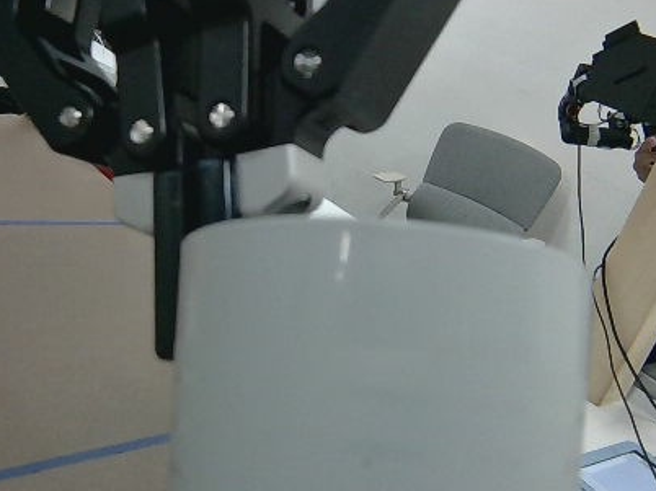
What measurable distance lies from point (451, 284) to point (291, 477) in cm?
3.6

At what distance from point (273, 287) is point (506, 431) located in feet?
0.13

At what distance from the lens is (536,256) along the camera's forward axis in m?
0.12

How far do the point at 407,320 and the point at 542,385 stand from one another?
0.084ft

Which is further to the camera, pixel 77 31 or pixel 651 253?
pixel 651 253

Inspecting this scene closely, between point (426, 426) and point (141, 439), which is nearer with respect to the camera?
point (426, 426)

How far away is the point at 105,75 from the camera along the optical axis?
170 mm

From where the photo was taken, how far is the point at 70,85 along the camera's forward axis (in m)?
0.16

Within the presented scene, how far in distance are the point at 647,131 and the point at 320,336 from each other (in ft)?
4.08

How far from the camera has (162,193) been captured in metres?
0.15

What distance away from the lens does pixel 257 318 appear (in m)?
0.11

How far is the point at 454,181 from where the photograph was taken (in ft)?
9.13

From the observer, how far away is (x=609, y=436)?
3.747 feet

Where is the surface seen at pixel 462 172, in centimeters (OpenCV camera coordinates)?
(48.5, -26.7, 276.8)

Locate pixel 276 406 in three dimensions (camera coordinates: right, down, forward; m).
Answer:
(-0.008, 0.024, 0.111)

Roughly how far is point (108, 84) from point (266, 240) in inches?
3.04

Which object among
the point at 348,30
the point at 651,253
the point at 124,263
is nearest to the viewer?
the point at 348,30

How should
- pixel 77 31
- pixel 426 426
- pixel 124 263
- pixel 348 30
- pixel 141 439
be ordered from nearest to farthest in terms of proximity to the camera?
pixel 426 426 → pixel 348 30 → pixel 77 31 → pixel 141 439 → pixel 124 263

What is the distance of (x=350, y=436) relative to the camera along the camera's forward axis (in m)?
0.11

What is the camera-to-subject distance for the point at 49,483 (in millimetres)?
544

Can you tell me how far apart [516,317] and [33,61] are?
4.73 inches

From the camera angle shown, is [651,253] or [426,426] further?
[651,253]

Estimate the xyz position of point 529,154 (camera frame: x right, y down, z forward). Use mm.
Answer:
(695, -318, 2663)
